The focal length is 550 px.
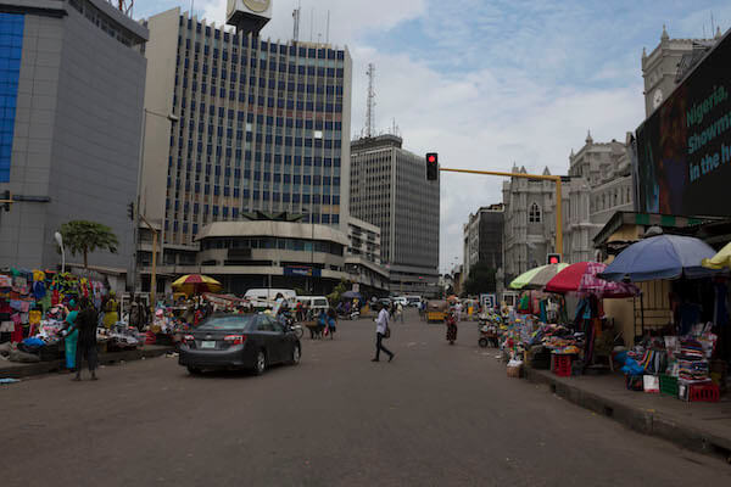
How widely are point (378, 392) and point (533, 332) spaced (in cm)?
649

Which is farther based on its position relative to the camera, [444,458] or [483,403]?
[483,403]

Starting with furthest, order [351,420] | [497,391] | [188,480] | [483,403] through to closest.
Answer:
[497,391], [483,403], [351,420], [188,480]

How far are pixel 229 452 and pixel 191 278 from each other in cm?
2233

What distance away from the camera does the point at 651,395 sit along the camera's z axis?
9727mm

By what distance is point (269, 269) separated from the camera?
7919 cm

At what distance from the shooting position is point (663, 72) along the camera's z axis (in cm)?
6438

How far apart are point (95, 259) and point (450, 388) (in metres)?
57.8

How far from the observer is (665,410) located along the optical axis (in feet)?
26.6

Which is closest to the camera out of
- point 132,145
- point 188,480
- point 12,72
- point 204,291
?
point 188,480

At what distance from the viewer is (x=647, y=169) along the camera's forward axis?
1380 centimetres

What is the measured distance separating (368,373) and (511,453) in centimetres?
806

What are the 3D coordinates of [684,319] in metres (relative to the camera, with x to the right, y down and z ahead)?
(6.41, 1.53, 11.06)

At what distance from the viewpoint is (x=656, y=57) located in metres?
66.6

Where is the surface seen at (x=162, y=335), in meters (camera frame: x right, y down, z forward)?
(-7.55, 3.42, 20.47)

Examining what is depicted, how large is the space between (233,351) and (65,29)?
56776 millimetres

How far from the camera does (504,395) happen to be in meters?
11.0

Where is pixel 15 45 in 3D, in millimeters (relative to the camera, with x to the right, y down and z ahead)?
(-34906, -19729, 54812)

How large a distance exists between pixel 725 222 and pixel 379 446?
356 inches

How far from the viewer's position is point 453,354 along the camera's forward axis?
20.3 meters

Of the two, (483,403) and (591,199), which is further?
(591,199)

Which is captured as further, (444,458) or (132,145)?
(132,145)

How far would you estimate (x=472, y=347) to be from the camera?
2439cm
